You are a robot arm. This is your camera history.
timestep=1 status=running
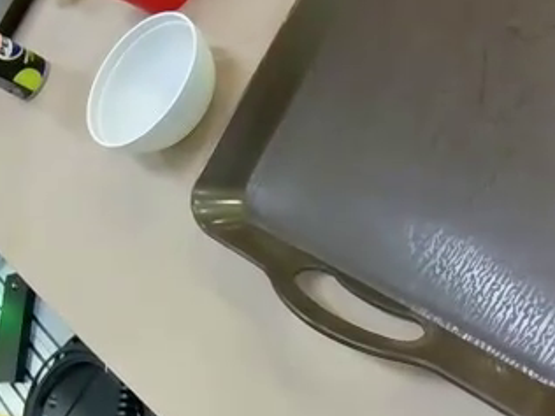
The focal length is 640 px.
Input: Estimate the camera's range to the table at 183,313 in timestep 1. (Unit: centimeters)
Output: 42.3
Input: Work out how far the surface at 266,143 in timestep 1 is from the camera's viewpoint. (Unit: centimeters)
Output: 42.7
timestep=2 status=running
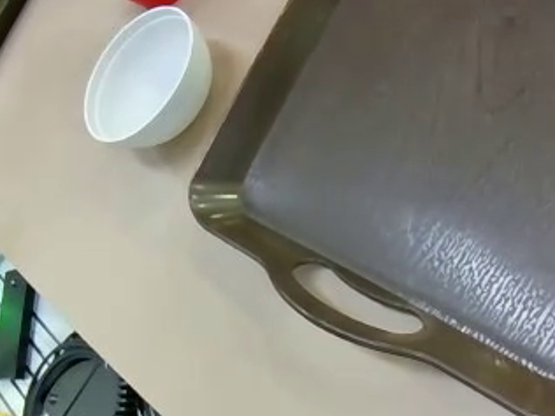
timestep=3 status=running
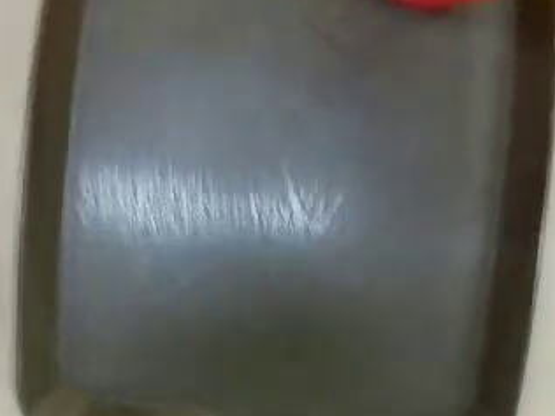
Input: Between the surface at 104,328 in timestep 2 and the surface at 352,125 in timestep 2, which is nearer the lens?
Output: surface at 352,125 in timestep 2
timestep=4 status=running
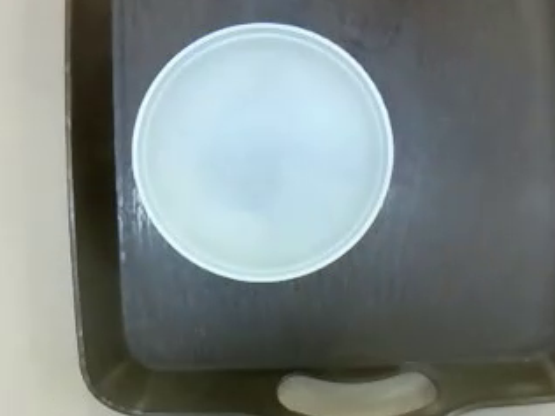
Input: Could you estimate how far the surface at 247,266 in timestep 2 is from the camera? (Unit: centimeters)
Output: 40.1
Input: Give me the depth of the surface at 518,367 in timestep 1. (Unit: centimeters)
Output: 28.2
